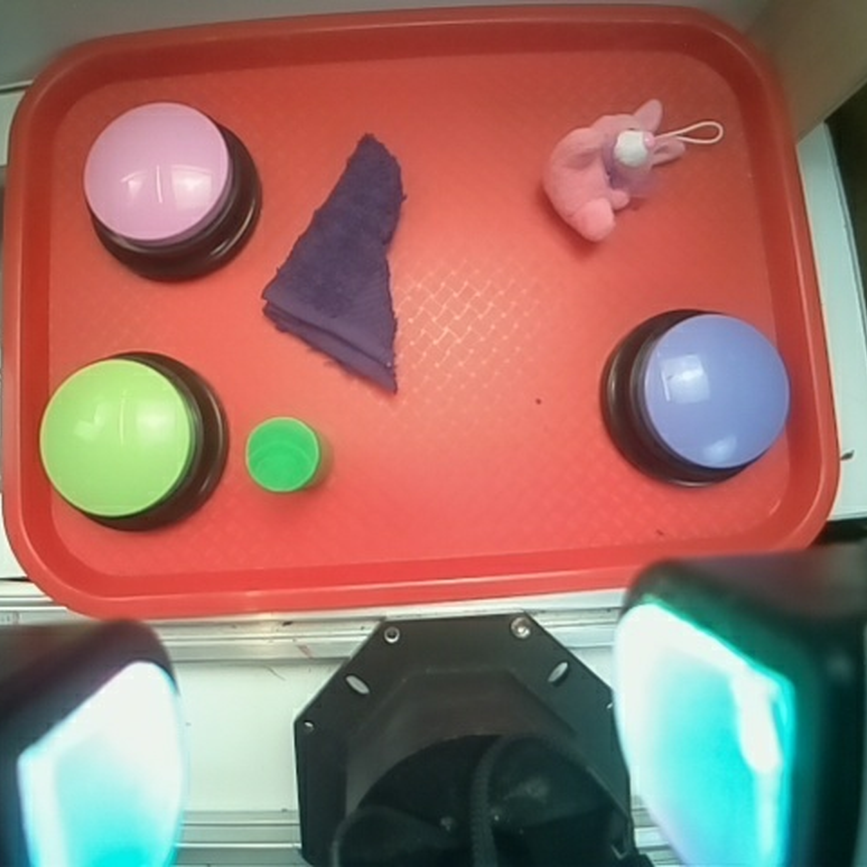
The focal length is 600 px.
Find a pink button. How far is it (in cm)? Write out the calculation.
Pixel: (158, 170)
Opposite edges: (85, 174), (228, 174)
Span in the image = 228 - 85 = 143 px
Physical span: about 6.9 cm
Depth = focal length * physical span / span in the image = 600 * 6.9 / 143 = 29.0 cm
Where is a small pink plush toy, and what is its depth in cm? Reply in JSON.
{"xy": [600, 167], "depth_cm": 28.1}
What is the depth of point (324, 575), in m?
0.284
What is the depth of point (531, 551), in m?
0.290
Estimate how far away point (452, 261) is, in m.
0.300
